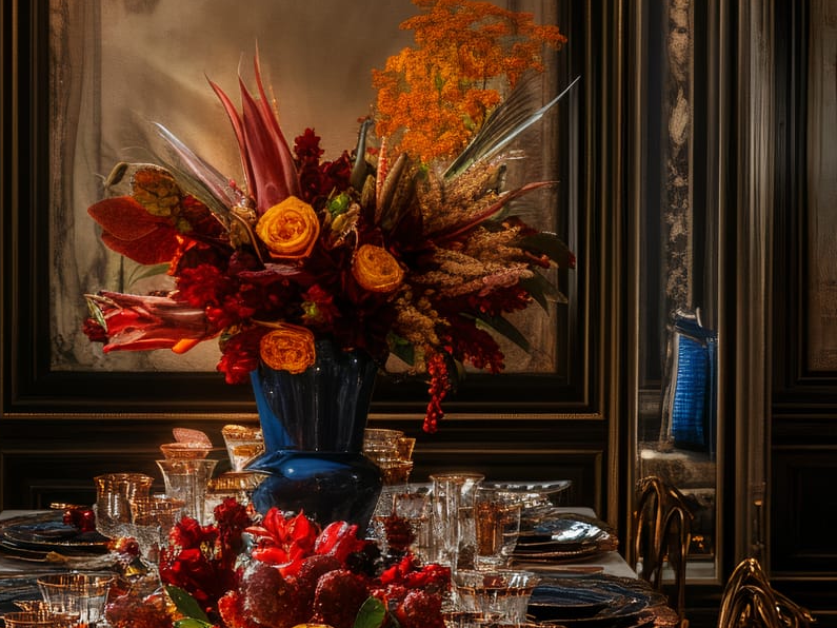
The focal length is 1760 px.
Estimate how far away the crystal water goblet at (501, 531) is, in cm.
269.9
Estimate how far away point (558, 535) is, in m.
3.779
